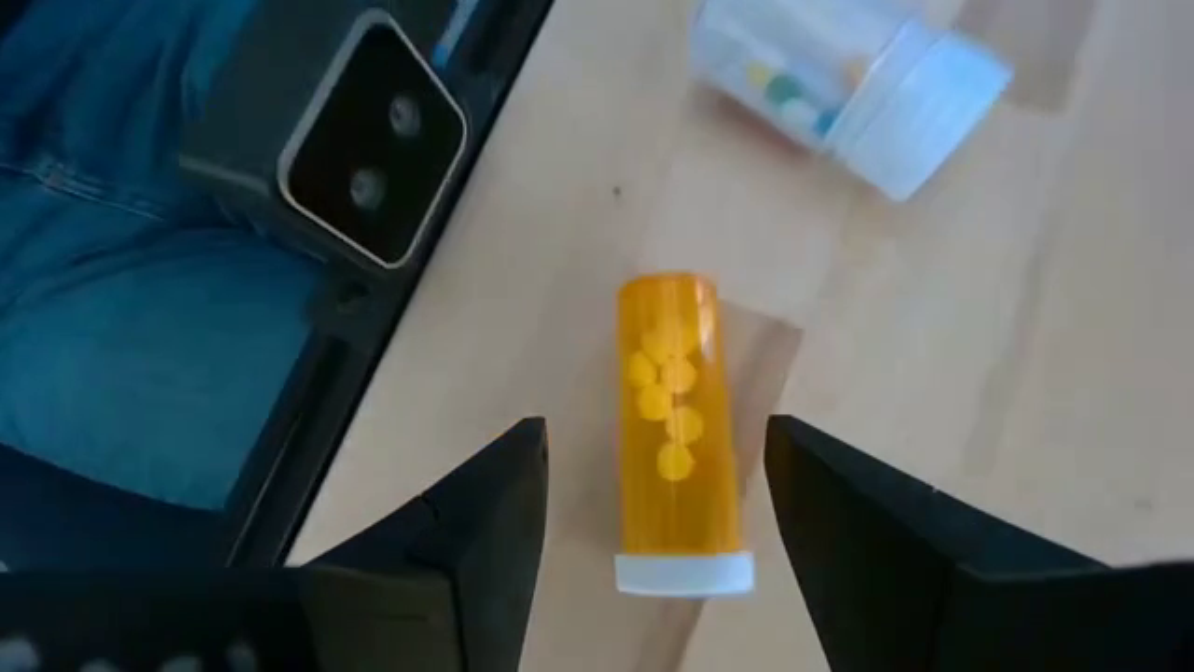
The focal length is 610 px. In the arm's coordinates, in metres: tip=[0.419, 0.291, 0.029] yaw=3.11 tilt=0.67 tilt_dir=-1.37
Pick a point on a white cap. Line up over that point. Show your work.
White cap: pixel (653, 575)
Spot straight below the gripper: (673, 448)
Gap right in the picture ≈ -0.004 m
Gap up in the picture ≈ -0.024 m
Picture right, in the arm's axes = (cos(yaw), sin(yaw)) = (cos(3.11), sin(3.11)) = (-1.000, 0.032)
Picture up, in the arm's axes = (-sin(yaw), cos(yaw)) = (-0.032, -1.000)
Move = gap right × picture right + gap up × picture up = -0.004 × (-1.000, 0.032) + (-0.024) × (-0.032, -1.000) = (0.005, 0.024) m
Target = tip + move = (0.419, 0.291) + (0.005, 0.024) = (0.424, 0.315) m
Length of the move = √(0.005² + 0.024²) = 0.025 m
Lined up already (within 0.02 m)? 0.025 ≥ 0.02, so no
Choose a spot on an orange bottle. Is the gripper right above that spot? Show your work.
Orange bottle: pixel (685, 559)
Spot straight below the gripper: (673, 448)
Gap right in the picture ≈ 0.002 m
Gap up in the picture ≈ -0.021 m
Picture right, in the arm's axes = (cos(yaw), sin(yaw)) = (cos(3.11), sin(3.11)) = (-1.000, 0.032)
Picture up, in the arm's axes = (-sin(yaw), cos(yaw)) = (-0.032, -1.000)
Move = gap right × picture right + gap up × picture up = 0.002 × (-1.000, 0.032) + (-0.021) × (-0.032, -1.000) = (-0.001, 0.021) m
Target = tip + move = (0.419, 0.291) + (-0.001, 0.021) = (0.418, 0.312) m
Length of the move = √((-0.001)² + 0.021²) = 0.021 m
Lined up (within 0.02 m)? 0.021 ≥ 0.02, so no
